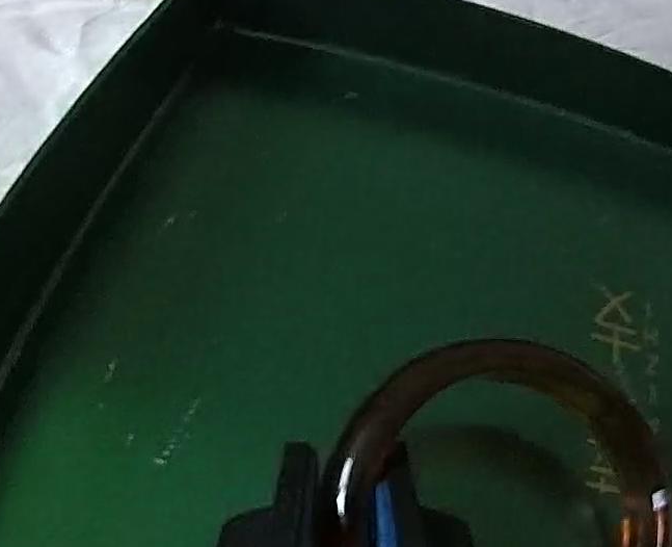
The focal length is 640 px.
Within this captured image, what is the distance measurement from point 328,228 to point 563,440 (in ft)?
0.269

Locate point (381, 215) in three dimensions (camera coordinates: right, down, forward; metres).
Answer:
(0.013, -0.016, 0.178)

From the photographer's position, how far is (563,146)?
208 millimetres

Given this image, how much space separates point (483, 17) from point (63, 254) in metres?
0.150

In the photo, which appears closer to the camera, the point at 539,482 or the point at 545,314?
the point at 539,482

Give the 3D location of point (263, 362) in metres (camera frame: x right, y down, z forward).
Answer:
(-0.017, 0.020, 0.145)

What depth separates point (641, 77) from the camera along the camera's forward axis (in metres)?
0.198

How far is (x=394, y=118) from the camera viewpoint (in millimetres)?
203

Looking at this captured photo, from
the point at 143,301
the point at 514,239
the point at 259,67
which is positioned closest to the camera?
the point at 143,301

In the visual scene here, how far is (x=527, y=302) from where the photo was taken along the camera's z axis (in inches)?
6.53

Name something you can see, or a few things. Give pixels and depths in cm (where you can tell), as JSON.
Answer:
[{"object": "amber bangle", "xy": [603, 405]}, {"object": "shallow green tray", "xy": [22, 238], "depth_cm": 13.2}]

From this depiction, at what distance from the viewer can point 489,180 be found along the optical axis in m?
0.192

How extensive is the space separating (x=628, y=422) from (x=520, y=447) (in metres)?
0.026

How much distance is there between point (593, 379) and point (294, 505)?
6.5 centimetres

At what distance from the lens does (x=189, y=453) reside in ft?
0.424

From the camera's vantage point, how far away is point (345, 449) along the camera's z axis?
0.108m

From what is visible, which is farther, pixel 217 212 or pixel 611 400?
pixel 217 212

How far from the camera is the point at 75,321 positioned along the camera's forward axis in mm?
144
